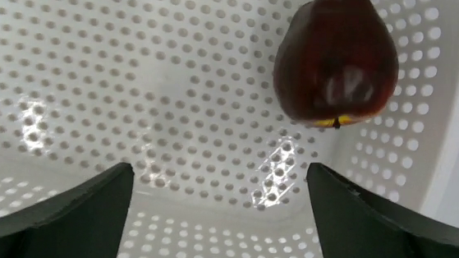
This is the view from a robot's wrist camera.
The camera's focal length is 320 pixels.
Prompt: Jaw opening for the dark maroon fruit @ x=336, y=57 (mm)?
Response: About 68 mm.

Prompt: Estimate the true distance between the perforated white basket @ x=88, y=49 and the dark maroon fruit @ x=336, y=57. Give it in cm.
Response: About 17.7 cm.

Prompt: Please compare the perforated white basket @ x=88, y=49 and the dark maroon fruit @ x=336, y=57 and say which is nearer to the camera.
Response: The dark maroon fruit.

